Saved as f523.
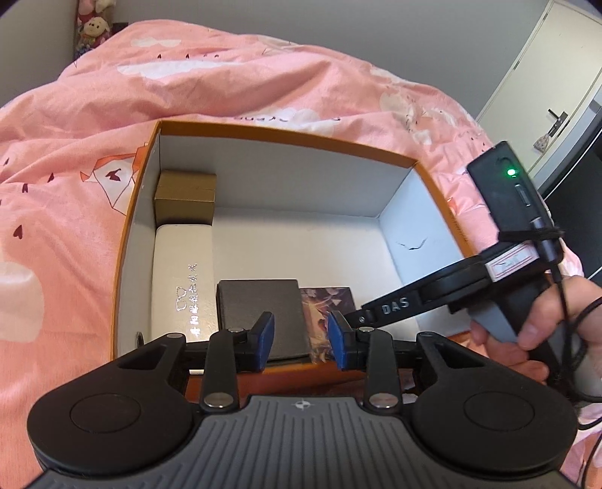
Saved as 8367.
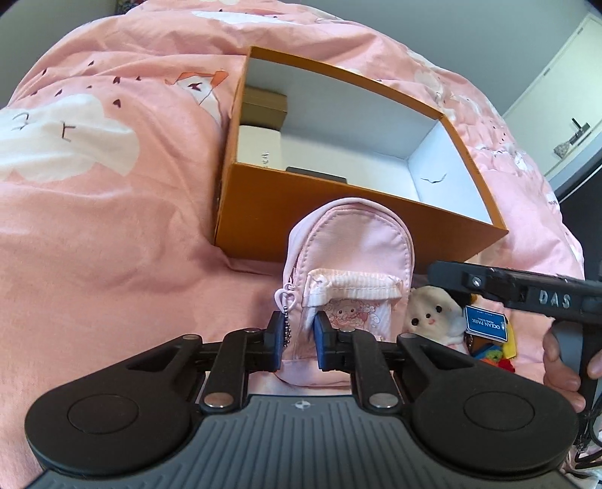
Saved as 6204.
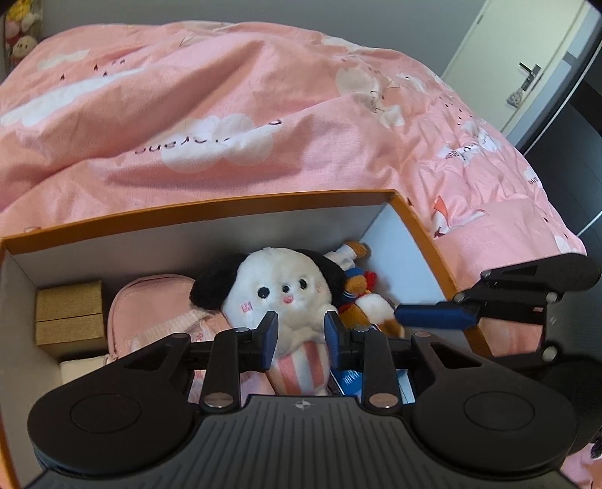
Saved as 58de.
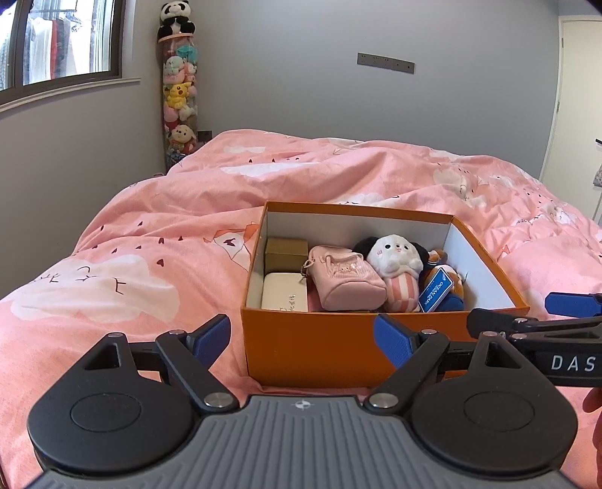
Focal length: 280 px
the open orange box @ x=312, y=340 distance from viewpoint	22.6 centimetres.
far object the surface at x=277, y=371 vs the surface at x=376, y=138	The surface at x=376, y=138.
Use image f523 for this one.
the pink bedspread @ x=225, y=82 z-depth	36.5 centimetres.
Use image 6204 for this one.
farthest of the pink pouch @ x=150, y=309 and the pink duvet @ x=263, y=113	The pink duvet.
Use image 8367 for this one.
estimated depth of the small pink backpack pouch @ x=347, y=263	16.1 centimetres.
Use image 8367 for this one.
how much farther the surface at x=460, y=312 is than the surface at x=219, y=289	4.2 centimetres.
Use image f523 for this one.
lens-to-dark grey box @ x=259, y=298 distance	23.7 centimetres.
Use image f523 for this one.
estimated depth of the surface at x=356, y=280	32.4 centimetres.
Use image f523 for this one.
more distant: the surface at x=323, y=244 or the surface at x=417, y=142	The surface at x=417, y=142.
